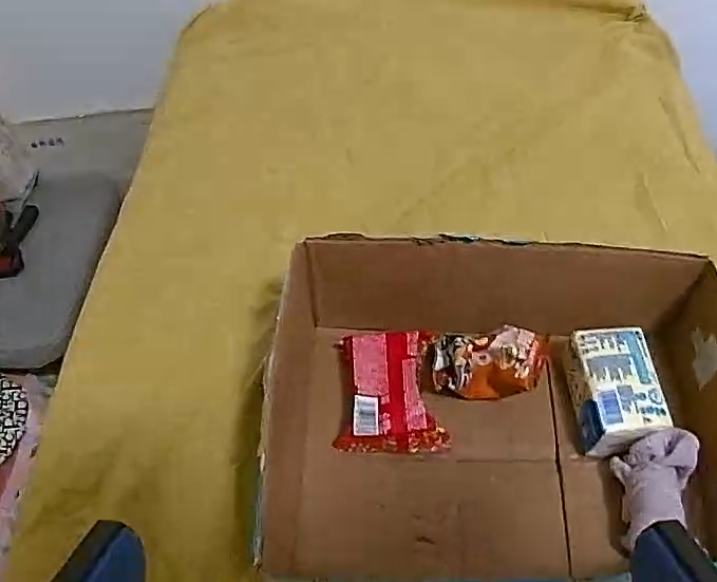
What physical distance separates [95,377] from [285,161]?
0.316 meters

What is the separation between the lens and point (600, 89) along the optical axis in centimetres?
75.3

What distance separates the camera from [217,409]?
524mm

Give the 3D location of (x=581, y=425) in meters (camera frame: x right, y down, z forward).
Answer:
(0.174, 0.104, 0.479)

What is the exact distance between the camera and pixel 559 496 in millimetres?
455

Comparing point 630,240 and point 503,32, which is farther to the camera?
point 503,32

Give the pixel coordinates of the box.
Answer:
[433, 580]

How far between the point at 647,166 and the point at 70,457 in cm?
66.3

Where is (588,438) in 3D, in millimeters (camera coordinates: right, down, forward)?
(176, 112, 466)

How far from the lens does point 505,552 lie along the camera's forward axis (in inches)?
17.05

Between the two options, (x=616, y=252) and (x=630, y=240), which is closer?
(x=616, y=252)

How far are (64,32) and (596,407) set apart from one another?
39.06 inches

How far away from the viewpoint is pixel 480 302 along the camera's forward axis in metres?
0.534

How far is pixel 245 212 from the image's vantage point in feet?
2.189

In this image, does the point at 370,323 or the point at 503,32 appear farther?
the point at 503,32

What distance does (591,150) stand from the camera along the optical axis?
693 mm

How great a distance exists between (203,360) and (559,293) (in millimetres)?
309

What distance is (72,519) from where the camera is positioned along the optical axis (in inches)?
18.37
